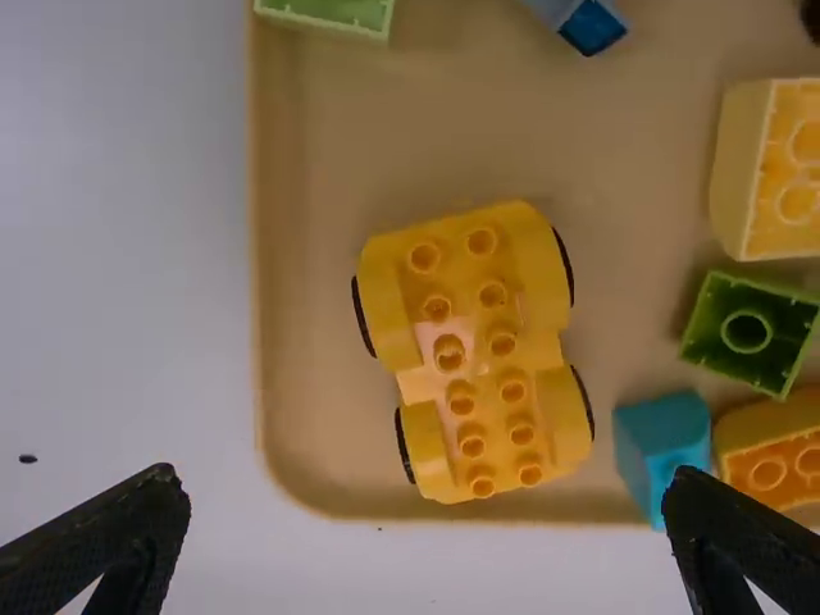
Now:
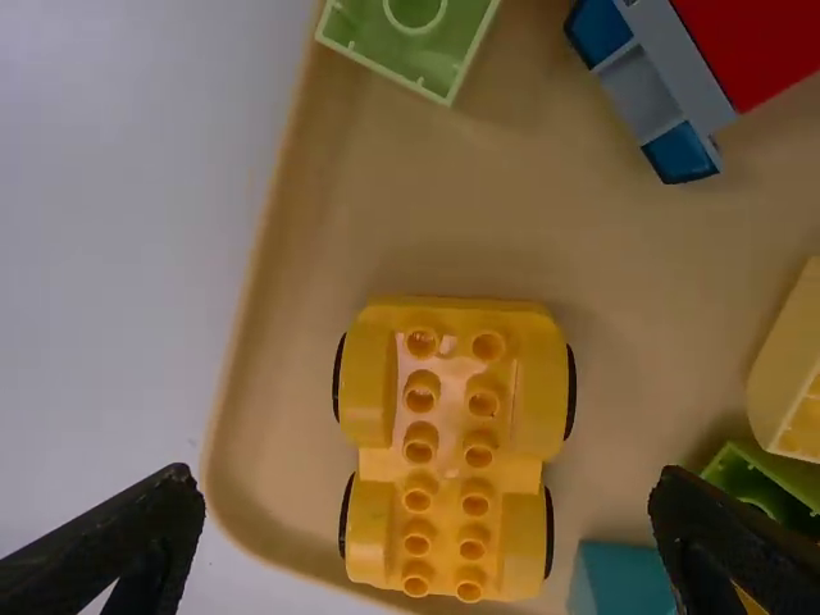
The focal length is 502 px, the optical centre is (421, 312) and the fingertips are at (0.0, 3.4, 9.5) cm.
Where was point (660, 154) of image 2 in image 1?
[575, 31]
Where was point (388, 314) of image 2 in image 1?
[387, 242]
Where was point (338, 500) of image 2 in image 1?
[392, 436]
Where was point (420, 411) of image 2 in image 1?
[440, 322]
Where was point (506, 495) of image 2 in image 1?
[537, 373]
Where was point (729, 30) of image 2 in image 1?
out of view
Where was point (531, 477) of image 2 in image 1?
[553, 351]
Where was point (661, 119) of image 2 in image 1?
[567, 1]
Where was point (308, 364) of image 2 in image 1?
[330, 314]
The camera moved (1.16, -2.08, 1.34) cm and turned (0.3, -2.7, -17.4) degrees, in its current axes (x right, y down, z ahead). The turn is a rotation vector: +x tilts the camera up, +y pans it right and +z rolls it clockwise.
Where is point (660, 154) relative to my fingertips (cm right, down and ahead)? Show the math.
Match in image 1: (575, 31)
Lens distortion: small
With the camera's turn undone = (575, 31) rotated by (-0.3, 2.7, 17.4) degrees = (679, 92)
Parallax in y = 92 − 154 = -62 px
Pixels from centre = 92 − 312 = -220 px
Depth = (focal length × move down − pixels from centre × move ahead) / parallax = (502 × (-2.08) − (-220) × 1.34) / (-62) = (-1044.16 − (-294.8)) / (-62) = -749.36 / (-62) = 12.1 cm
Right of the camera = (x − centre x) × depth / focal length = (660 − 421) × 12.1 / 502 = 5.8 cm
Down from the camera = (y − centre y) × depth / focal length = (154 − 312) × 12.1 / 502 = -3.8 cm
Offset = (right, down, depth) − fingertips = (5.8, -3.8, 12.1) − (0.0, 3.4, 9.5) = (5.8, -7.2, 2.6) cm
Between the fingers? no
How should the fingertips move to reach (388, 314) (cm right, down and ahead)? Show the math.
Match in image 1: (387, 242)
Lens distortion: small
With the camera's turn undone = (387, 242) rotated by (-0.3, 2.7, 17.4) degrees = (432, 241)
Parallax in y = 241 − 314 = -73 px
Pixels from centre = 241 − 312 = -71 px
Depth = (focal length × move down − pixels from centre × move ahead) / parallax = (502 × (-2.08) − (-71) × 1.34) / (-73) = (-1044.16 − (-95.14)) / (-73) = -949.02 / (-73) = 13.0 cm
Right of the camera = (x − centre x) × depth / focal length = (388 − 421) × 13.0 / 502 = -0.9 cm
Down from the camera = (y − centre y) × depth / focal length = (314 − 312) × 13.0 / 502 = 0.1 cm
Offset = (right, down, depth) − fingertips = (-0.9, 0.1, 13.0) − (0.0, 3.4, 9.5) = (-0.9, -3.3, 3.5) cm
Between the fingers? no
